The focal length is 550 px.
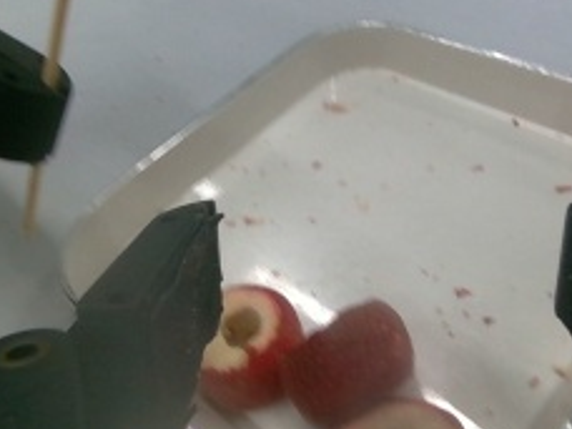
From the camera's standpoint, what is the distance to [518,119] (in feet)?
0.59

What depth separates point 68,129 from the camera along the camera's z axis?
255 millimetres

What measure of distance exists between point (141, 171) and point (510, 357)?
0.428ft

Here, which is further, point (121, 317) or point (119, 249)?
point (119, 249)

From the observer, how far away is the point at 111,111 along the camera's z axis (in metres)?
0.26

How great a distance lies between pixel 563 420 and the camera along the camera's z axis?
0.11 meters

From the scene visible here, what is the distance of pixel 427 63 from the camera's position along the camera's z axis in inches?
7.88

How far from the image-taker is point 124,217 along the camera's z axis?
0.19 metres

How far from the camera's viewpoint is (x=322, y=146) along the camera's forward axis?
0.20 meters

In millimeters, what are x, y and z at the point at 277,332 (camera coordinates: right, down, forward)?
(-2, 29, 134)

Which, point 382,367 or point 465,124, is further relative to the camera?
point 465,124

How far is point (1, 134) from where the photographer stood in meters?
0.14

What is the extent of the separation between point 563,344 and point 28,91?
5.55 inches

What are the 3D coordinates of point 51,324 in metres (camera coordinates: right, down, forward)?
(-0.074, 0.035, 0.183)

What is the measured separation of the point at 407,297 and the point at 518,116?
0.08 m

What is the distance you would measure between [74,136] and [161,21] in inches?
3.53

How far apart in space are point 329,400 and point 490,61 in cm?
12.9

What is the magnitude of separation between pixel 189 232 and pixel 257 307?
0.201 ft

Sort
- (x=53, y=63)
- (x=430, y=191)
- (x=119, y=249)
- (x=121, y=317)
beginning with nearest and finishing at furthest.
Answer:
(x=121, y=317)
(x=53, y=63)
(x=430, y=191)
(x=119, y=249)

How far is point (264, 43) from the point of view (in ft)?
0.85

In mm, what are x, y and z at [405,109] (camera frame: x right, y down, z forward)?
(44, -39, 198)

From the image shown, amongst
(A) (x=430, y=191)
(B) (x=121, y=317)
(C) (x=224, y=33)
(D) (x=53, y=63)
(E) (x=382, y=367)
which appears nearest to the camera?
(B) (x=121, y=317)

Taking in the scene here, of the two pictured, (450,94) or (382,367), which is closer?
(382,367)
